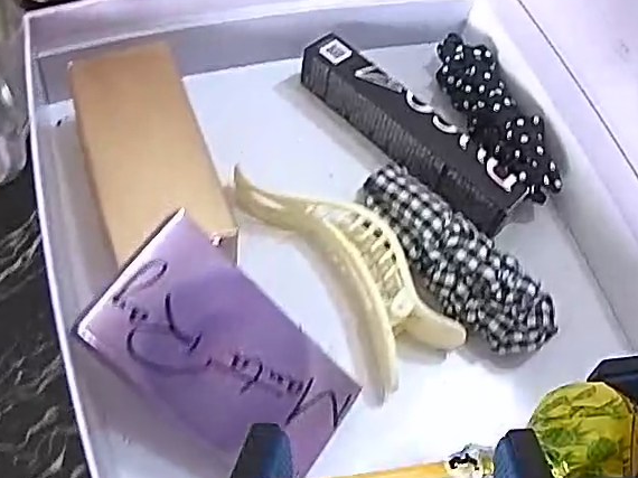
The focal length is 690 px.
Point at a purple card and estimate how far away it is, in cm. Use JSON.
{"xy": [179, 324], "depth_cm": 20.3}
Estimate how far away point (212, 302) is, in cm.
21.0
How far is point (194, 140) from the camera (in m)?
0.246
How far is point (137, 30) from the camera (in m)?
0.273
